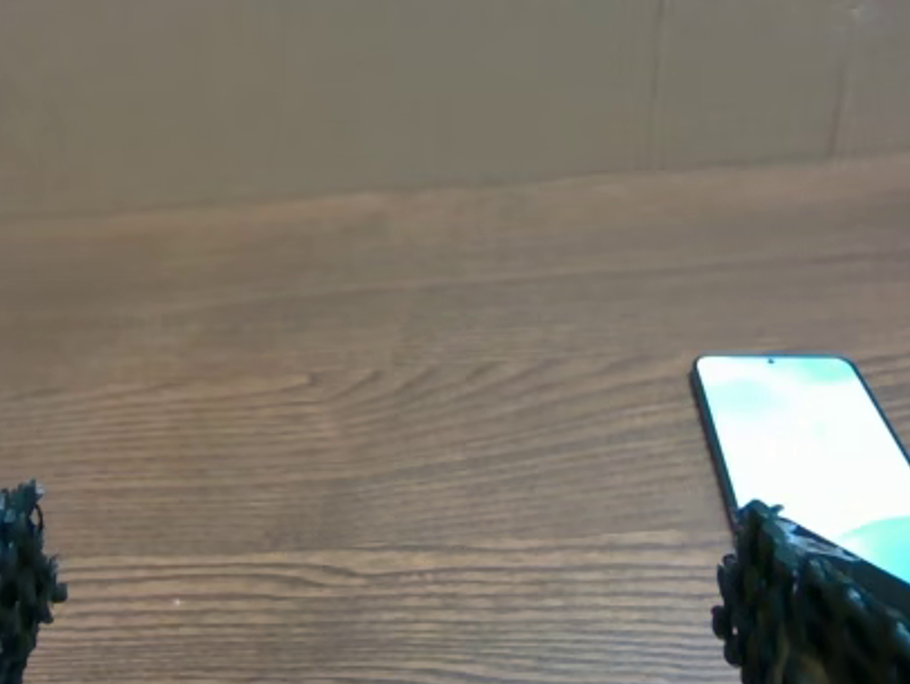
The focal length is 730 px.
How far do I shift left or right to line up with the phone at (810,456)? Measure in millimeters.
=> Right 174 millimeters
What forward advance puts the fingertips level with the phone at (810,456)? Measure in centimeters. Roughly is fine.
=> 17 centimeters
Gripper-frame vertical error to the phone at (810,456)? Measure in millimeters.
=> Down 124 millimeters
